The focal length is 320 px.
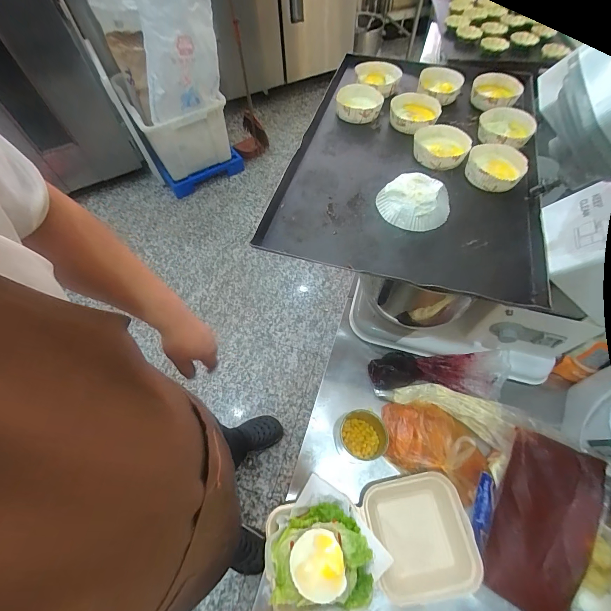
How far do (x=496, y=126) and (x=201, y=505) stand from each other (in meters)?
0.791

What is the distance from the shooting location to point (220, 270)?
1770 mm

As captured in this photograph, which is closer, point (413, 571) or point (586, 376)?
point (413, 571)

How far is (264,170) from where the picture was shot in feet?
7.039

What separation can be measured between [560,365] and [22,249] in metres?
0.811

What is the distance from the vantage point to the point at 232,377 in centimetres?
146.0

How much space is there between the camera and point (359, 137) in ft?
2.057

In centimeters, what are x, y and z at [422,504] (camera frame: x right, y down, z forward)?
(19.7, 33.5, 53.3)

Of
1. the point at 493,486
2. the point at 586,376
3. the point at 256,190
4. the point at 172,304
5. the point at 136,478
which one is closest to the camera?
the point at 136,478

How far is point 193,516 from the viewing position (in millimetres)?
313

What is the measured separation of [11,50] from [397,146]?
6.935 ft

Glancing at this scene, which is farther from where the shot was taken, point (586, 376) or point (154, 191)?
point (154, 191)

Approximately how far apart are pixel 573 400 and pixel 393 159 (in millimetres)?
548

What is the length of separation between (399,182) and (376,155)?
0.403 ft

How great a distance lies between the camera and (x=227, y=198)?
2060 mm

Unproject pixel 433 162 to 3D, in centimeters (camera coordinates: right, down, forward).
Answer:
(22.8, -25.6, 56.5)

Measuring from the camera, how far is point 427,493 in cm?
53.9

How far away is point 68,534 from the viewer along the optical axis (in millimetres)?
185

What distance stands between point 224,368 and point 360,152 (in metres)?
1.164

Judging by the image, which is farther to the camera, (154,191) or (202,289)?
(154,191)

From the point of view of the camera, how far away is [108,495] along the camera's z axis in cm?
21.1

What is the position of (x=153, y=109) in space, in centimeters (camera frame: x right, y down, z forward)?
(-80.9, -104.6, 168.9)

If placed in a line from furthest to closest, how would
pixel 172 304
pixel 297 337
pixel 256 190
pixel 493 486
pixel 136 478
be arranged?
1. pixel 256 190
2. pixel 297 337
3. pixel 493 486
4. pixel 172 304
5. pixel 136 478
